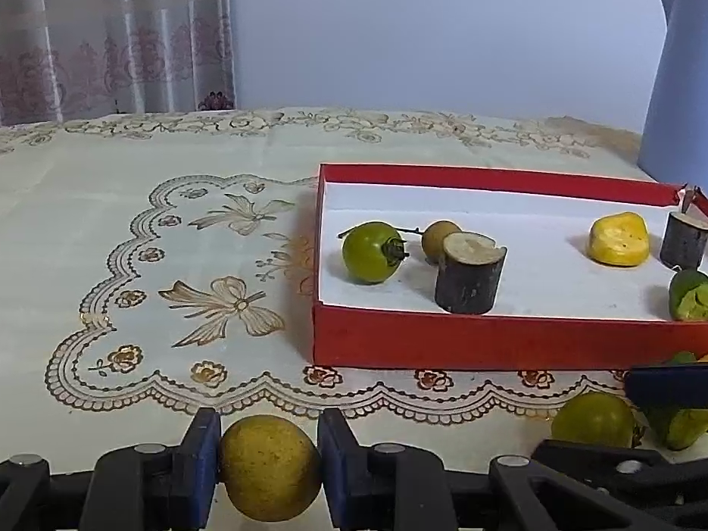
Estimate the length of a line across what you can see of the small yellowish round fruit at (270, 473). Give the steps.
Physical size ~ 2.5 cm
Edges: (270, 414), (270, 522)
Apparent size = 522 - 414 = 108 px
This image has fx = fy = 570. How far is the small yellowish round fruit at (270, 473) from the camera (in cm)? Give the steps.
Depth = focal length * physical size / apparent size = 570 * 2.5 / 108 = 13.2 cm
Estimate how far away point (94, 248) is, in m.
0.371
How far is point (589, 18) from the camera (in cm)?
96.8
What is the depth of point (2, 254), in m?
0.366
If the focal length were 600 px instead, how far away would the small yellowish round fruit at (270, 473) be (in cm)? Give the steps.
Depth = focal length * physical size / apparent size = 600 * 2.5 / 108 = 13.9 cm
